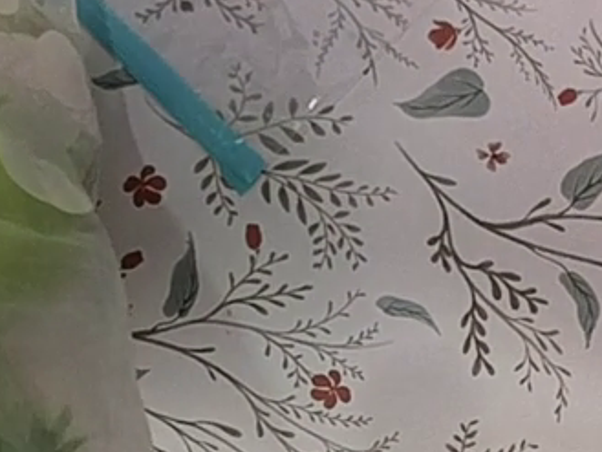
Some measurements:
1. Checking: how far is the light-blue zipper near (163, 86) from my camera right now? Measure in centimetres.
The depth is 24.2cm.
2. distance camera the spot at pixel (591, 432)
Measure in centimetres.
The depth is 20.3cm.
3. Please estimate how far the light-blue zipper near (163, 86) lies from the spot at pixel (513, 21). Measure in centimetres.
roughly 14.0cm
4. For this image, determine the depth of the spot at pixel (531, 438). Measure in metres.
It's roughly 0.206m from the lens.
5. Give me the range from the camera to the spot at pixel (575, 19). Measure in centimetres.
It's roughly 21.9cm from the lens.
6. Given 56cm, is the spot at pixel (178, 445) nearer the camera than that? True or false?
True.
